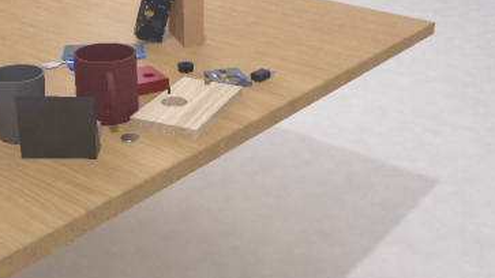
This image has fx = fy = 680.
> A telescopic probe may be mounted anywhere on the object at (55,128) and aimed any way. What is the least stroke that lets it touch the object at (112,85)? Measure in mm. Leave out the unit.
48
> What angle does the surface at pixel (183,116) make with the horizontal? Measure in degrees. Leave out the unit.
0
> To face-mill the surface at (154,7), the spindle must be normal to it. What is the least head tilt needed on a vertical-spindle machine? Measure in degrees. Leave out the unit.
89
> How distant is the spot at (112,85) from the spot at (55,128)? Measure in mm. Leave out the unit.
101
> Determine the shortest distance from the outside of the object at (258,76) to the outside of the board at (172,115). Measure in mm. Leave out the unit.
66
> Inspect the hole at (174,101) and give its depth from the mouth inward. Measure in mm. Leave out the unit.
15
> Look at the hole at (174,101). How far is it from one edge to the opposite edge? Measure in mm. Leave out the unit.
39
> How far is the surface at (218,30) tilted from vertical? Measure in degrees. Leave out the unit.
90
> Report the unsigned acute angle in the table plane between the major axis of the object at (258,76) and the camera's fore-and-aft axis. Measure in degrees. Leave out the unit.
38
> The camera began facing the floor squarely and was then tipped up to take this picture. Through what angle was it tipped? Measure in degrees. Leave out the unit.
63
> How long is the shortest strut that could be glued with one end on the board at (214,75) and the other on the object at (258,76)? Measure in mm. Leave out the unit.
7
